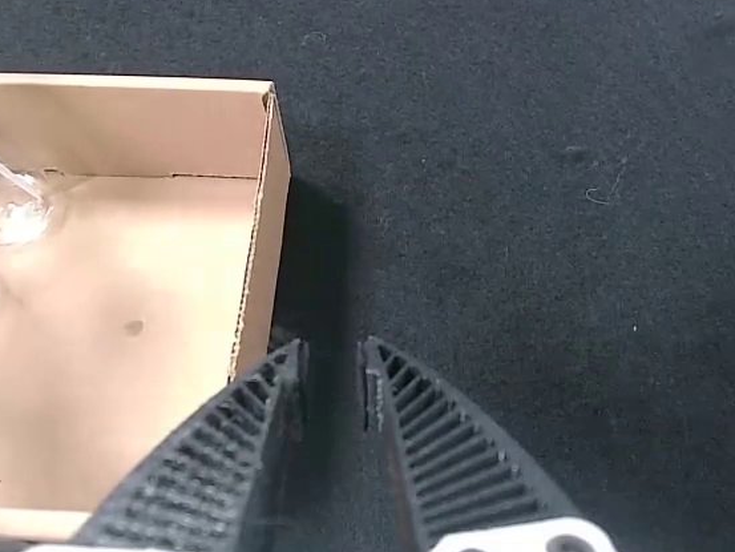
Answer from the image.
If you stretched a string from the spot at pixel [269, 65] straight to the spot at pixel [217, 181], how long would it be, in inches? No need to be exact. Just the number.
3

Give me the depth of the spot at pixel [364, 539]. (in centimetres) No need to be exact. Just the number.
19

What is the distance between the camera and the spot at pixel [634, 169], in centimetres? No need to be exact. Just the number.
25

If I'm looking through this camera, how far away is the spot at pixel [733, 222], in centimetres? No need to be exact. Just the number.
24

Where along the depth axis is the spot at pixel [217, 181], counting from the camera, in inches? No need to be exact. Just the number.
10

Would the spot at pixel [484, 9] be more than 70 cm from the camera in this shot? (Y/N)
N.

